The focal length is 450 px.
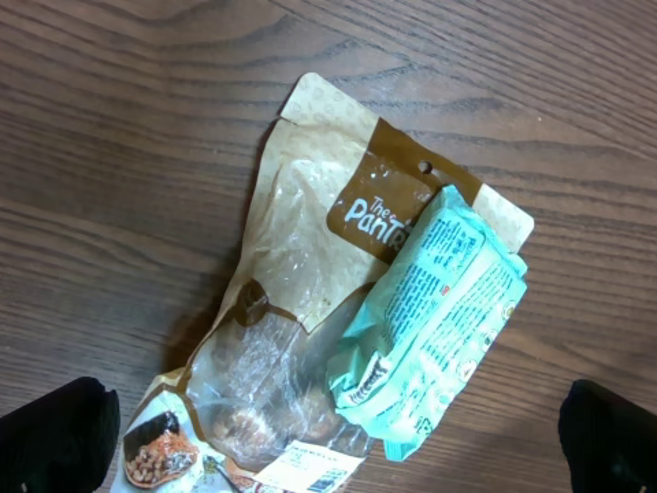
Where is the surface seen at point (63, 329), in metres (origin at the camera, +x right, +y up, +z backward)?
(-0.138, -0.043, -0.228)

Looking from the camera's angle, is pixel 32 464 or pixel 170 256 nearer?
pixel 32 464

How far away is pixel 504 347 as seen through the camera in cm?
27.6

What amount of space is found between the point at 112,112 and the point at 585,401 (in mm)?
212

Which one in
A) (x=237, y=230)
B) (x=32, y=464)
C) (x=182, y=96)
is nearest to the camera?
(x=32, y=464)

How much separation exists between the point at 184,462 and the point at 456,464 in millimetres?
178

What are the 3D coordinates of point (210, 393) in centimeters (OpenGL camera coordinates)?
(-5.8, -7.2, -21.7)

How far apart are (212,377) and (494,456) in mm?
205

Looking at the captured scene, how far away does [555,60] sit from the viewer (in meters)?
0.233

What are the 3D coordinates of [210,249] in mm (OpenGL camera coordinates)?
(-61, -2, -229)

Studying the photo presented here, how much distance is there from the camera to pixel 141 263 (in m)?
0.225

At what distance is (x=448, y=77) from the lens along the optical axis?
0.226m

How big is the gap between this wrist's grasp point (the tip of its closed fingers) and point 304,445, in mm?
153

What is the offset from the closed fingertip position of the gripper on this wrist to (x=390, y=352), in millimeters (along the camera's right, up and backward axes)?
(31, -16, -113)

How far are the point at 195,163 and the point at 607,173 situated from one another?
0.749 feet

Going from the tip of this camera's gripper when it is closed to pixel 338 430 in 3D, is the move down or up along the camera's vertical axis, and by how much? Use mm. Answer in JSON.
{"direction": "down", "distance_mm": 63}

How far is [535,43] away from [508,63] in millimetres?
17

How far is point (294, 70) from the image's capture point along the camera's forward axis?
0.698 ft

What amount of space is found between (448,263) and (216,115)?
13.2 centimetres

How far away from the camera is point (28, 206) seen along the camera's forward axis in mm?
209

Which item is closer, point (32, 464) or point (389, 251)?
point (32, 464)

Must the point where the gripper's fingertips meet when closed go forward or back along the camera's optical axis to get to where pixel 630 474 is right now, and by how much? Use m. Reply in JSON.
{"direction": "back", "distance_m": 0.021}

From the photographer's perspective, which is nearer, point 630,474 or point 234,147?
point 630,474

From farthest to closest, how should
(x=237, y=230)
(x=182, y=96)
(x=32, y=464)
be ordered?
(x=237, y=230) > (x=182, y=96) > (x=32, y=464)

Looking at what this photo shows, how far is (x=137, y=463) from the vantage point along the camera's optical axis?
21.3 centimetres

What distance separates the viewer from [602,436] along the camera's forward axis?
80 mm

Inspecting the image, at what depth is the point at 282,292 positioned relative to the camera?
209 millimetres
